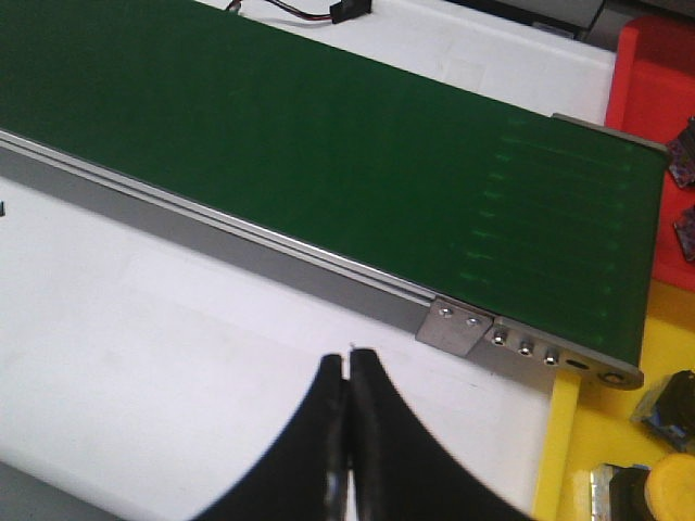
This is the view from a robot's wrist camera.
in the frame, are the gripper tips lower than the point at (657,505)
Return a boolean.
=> false
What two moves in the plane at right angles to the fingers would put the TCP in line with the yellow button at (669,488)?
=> 144 millimeters right / 117 millimeters down
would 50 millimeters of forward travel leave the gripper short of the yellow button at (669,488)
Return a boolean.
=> true
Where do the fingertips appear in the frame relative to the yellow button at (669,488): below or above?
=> above
